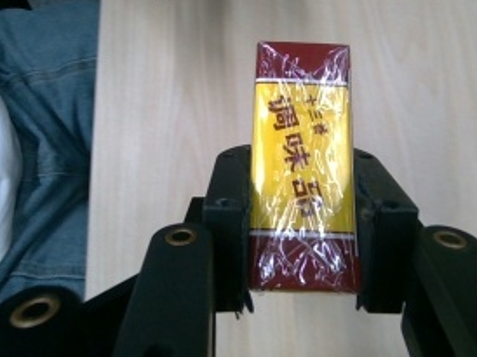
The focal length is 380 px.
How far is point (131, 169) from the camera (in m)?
0.27
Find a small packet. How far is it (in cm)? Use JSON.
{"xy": [303, 258], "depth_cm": 8.4}
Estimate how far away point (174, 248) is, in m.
0.07
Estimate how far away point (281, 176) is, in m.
0.09
